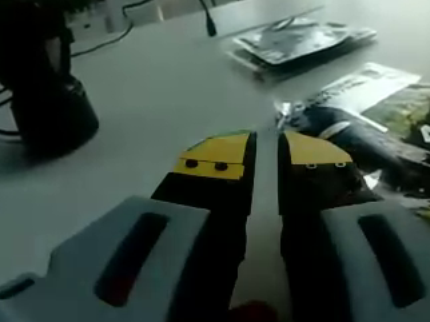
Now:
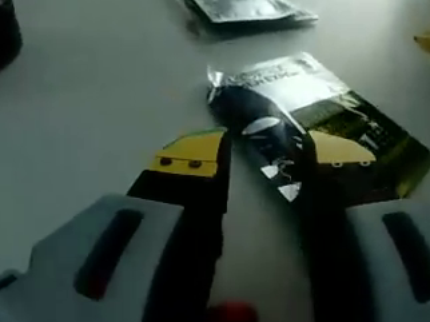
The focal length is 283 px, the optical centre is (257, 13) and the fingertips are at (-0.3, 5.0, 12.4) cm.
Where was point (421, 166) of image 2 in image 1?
out of view
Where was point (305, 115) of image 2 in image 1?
[377, 111]
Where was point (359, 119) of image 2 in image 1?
out of view
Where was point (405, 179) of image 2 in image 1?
out of view
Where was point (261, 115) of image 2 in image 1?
[330, 123]
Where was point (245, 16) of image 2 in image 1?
[304, 52]
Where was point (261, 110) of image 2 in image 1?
[330, 119]
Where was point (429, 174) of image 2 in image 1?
out of view
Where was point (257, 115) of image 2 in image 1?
[326, 124]
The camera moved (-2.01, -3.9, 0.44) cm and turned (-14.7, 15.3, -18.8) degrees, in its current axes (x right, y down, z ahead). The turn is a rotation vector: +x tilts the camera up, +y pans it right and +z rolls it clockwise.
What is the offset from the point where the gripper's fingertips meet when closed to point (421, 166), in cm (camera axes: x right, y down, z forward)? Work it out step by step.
In image 1: out of view, so can't triangulate
Depth by eye ≈ 15.0 cm
Right of the camera ≈ 11.4 cm
Down from the camera ≈ 10.6 cm
From the fingertips = (right, down, depth) - fingertips = (11.4, 10.6, 15.0) - (-0.3, 5.0, 12.4) = (11.7, 5.6, 2.6) cm
Is that point where the fingertips would close? no
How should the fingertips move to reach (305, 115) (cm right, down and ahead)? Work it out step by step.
In image 1: (377, 111)
Lens distortion: too large to triangulate
Depth by eye ≈ 19.0 cm
Right of the camera ≈ 3.4 cm
Down from the camera ≈ 7.3 cm
From the fingertips = (right, down, depth) - fingertips = (3.4, 7.3, 19.0) - (-0.3, 5.0, 12.4) = (3.7, 2.3, 6.6) cm
Is that point where the fingertips would close? no
